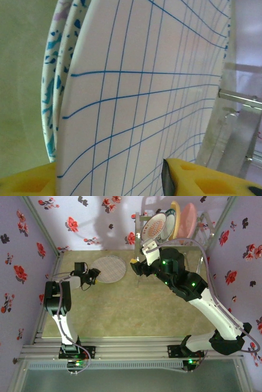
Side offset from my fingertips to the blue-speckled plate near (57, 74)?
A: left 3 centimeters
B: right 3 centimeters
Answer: A
